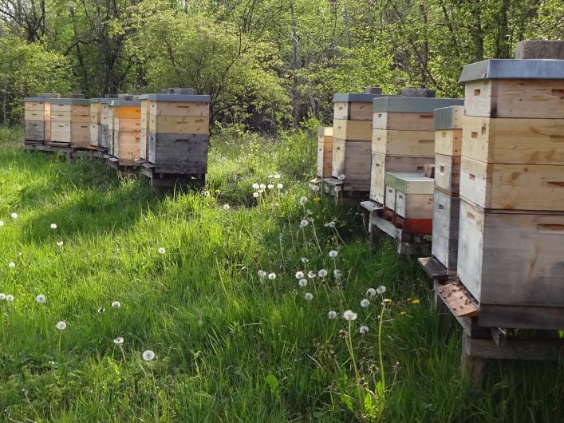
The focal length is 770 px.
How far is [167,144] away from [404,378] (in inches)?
229

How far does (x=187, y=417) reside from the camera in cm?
375

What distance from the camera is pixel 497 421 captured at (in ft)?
11.8

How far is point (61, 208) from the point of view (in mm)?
8982

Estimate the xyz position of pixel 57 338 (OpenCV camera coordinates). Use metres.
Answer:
(-1.40, 0.80, 4.71)

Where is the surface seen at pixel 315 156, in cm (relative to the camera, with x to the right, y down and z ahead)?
(49, -82, 1152)

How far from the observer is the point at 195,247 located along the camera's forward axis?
6542 millimetres

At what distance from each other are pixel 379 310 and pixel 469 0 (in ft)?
16.7

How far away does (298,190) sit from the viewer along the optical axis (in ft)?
29.1

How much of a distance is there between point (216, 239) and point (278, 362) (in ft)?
8.21

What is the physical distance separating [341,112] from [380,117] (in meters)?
1.17

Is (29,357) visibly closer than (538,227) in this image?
No

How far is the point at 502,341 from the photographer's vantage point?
3.60 m

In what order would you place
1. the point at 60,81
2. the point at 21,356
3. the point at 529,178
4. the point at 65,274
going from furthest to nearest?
1. the point at 60,81
2. the point at 65,274
3. the point at 21,356
4. the point at 529,178

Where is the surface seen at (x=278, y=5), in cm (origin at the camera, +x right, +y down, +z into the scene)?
(-12, -584, 2184)

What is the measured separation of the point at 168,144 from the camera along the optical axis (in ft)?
30.1

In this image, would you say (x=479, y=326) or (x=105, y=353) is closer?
(x=479, y=326)

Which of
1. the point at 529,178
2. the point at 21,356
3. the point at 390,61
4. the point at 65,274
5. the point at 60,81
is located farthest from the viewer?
the point at 60,81

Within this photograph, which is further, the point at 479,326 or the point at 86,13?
the point at 86,13

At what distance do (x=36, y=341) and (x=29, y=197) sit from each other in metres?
5.73

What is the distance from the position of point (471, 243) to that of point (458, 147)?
2.98ft

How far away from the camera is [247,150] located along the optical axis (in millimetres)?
14039

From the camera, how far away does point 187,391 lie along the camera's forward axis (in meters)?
3.96
